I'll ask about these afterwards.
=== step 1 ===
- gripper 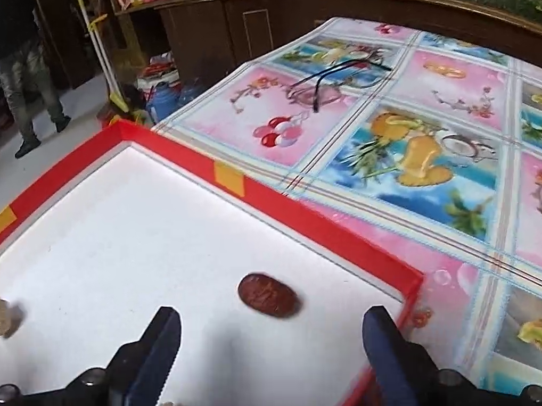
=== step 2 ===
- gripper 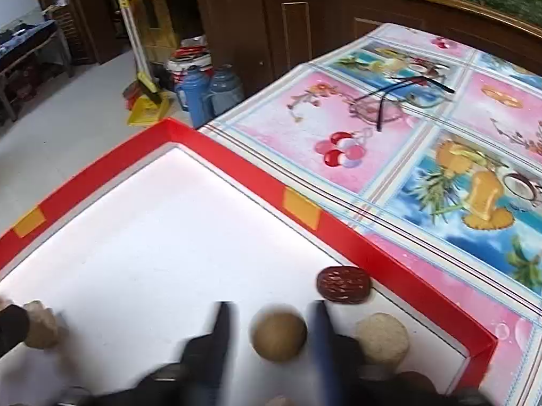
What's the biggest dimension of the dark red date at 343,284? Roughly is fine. 1 inch
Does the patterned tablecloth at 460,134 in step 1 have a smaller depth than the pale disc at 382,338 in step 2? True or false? False
